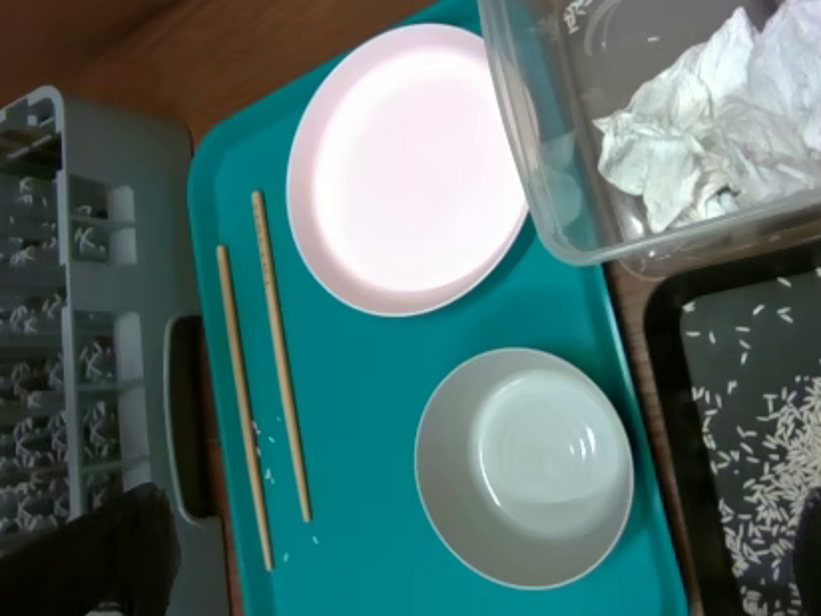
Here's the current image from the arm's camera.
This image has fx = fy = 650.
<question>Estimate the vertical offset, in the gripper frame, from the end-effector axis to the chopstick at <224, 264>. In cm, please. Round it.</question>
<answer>Down 12 cm.</answer>
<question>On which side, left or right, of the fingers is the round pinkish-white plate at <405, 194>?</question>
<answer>Left.</answer>
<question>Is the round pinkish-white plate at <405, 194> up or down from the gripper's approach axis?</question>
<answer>Down.</answer>
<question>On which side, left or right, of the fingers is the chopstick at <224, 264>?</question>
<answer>Left.</answer>
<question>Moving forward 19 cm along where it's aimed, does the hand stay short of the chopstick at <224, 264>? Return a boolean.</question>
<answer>True</answer>
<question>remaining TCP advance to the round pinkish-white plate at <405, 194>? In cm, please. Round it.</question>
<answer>34 cm.</answer>
